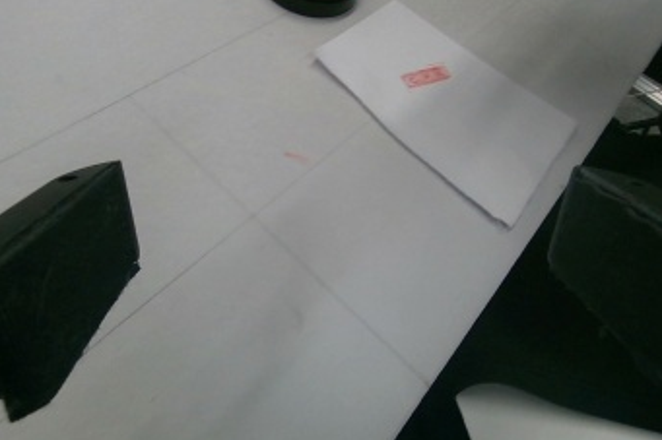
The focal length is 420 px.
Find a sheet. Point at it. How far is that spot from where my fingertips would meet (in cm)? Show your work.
Where the fingertips would meet: pixel (333, 199), depth ≈ 10.8 cm
Sheet: pixel (445, 105), depth ≈ 25.9 cm
Forward = object depth - fingertip depth = 25.9 - 10.8 = 15.1 cm
Right of the fingertips ≈ 7.6 cm
Down from the fingertips ≈ -6.4 cm
Straight-line distance = √(forward² + right² + down²) = √(15.1² + 7.6² + (-6.4)²) = 18.1 cm
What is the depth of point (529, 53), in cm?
30.5
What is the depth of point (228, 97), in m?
0.227
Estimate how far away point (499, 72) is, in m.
0.286
